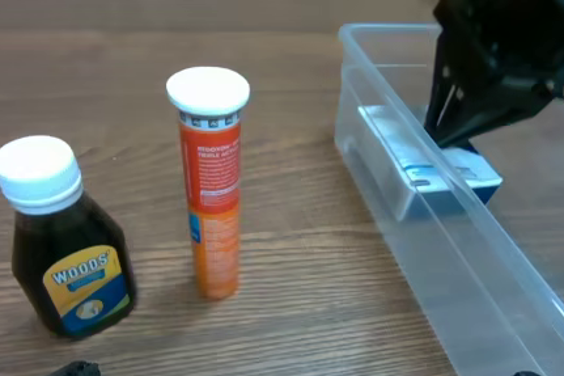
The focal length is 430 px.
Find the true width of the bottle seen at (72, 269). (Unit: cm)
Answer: 4.5 centimeters.
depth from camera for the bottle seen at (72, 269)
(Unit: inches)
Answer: 7.8 inches.
